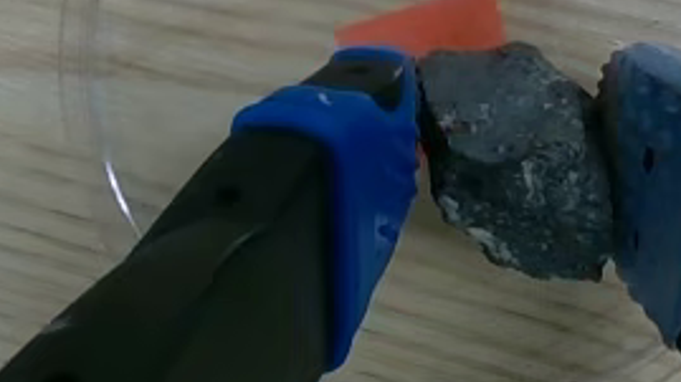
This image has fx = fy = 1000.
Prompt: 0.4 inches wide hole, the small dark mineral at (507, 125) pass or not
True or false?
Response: false

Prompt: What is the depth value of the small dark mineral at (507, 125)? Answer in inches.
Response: ~5.3 inches

